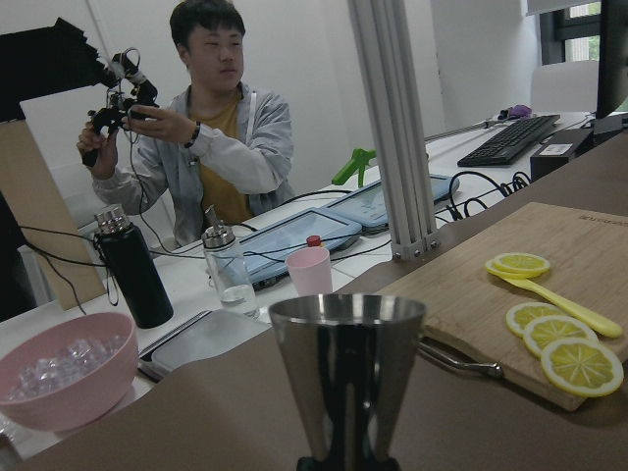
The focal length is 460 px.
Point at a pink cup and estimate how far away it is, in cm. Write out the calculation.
Pixel: (308, 264)
Edges: (290, 273), (330, 268)
Apparent span = √((330 - 290)² + (273 - 268)²) = 40 px
Actual span ≈ 6.6 cm
Depth = focal length · actual span / apparent span = 460 · 6.6 / 40 = 75.9 cm
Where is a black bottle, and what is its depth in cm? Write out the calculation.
Pixel: (121, 242)
Edges: (105, 208), (157, 325)
Apparent span = √((157 - 105)² + (325 - 208)²) = 128 px
Actual span ≈ 22.7 cm
Depth = focal length · actual span / apparent span = 460 · 22.7 / 128 = 81.6 cm
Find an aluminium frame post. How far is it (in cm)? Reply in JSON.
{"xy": [378, 20], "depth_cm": 51.3}
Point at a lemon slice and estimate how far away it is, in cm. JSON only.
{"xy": [581, 367], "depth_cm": 35.9}
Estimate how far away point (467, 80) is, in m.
2.449
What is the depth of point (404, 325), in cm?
12.3
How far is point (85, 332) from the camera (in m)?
0.695
